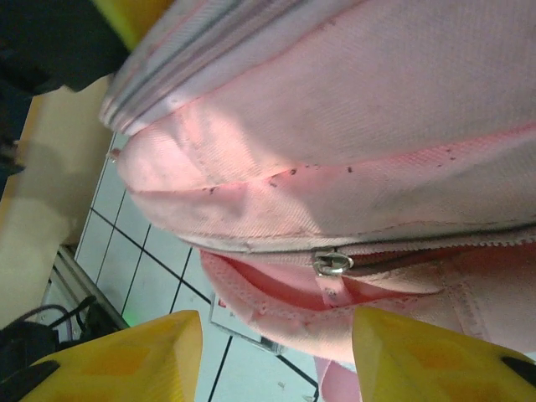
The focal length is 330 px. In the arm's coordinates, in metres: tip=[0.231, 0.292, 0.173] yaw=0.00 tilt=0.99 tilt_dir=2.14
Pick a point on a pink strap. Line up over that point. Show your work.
Pink strap: at (337, 381)
Where the gripper would land: (434, 316)
Offset right in the image ≈ -0.062 m
Offset up in the image ≈ -0.042 m
Image right, in the arm's axes = (cos(yaw), sin(yaw)) = (cos(0.00), sin(0.00)) = (1.000, 0.000)
Image up, in the arm's axes = (-sin(yaw), cos(yaw)) = (0.000, 1.000)
Move = offset right · image right + offset up · image up = -0.062 · (1.000, 0.000) + (-0.042) · (0.000, 1.000) = (-0.062, -0.042) m
Goal = tip + move = (0.231, 0.292) + (-0.062, -0.042) = (0.169, 0.250) m
Distance to move = √((-0.062)² + (-0.042)²) = 0.075 m
Lined up to begin with (within 0.02 m)? 0.075 ≥ 0.02, so no
